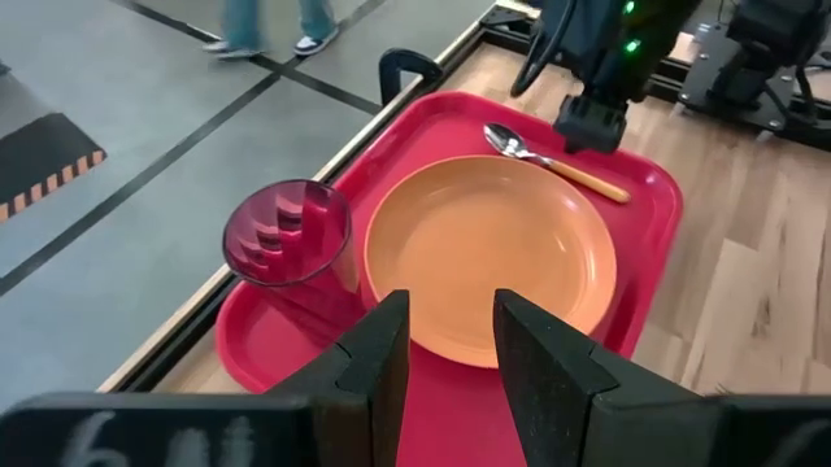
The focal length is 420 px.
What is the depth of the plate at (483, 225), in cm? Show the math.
Actual size ≈ 24.4 cm
Edge pixels: (376, 296), (600, 217)
Size in pixels = sqrt((600 - 376)^2 + (296 - 217)^2) = 238 px
Distance = focal length * actual size / size in pixels = 420 * 24.4 / 238 = 43.1 cm
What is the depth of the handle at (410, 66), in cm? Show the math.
Actual size ≈ 8.5 cm
Edge pixels: (379, 81), (430, 58)
Size in pixels = sqrt((430 - 379)^2 + (81 - 58)^2) = 56 px
Distance = focal length * actual size / size in pixels = 420 * 8.5 / 56 = 63.8 cm
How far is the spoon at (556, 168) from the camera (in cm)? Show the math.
Actual size ≈ 19.1 cm
Edge pixels: (484, 130), (621, 203)
Size in pixels = sqrt((621 - 484)^2 + (203 - 130)^2) = 155 px
Distance = focal length * actual size / size in pixels = 420 * 19.1 / 155 = 51.8 cm
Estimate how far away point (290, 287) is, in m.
0.274
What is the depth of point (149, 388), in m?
0.383
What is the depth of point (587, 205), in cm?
44.3
